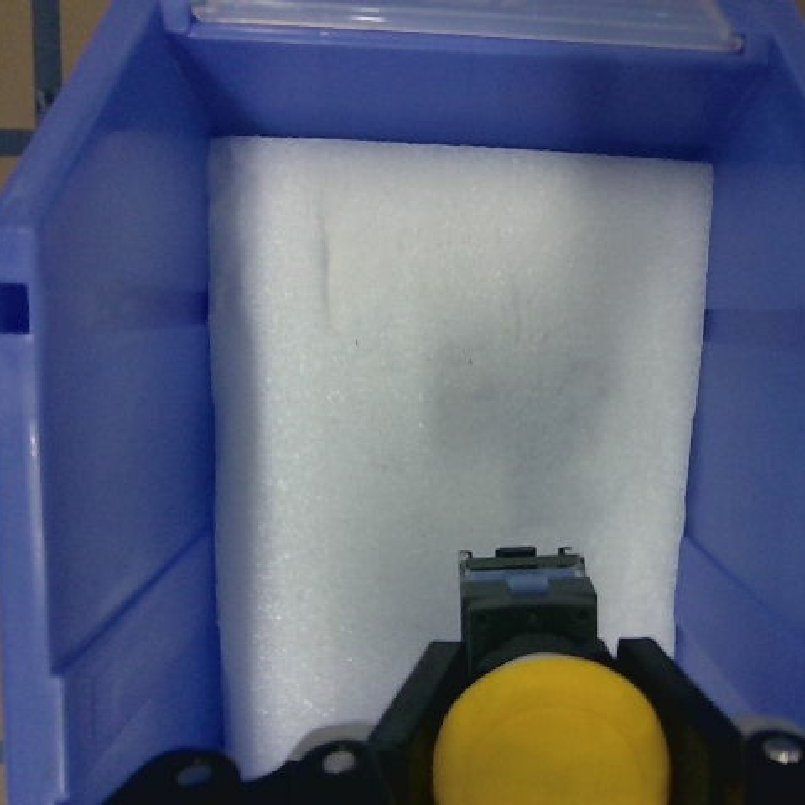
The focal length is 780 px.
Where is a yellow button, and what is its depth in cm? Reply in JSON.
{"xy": [552, 730], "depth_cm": 12.6}
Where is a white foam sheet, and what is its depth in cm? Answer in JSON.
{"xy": [457, 331], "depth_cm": 27.3}
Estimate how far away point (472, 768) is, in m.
0.123
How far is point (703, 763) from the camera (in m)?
0.115
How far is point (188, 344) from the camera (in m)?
0.251
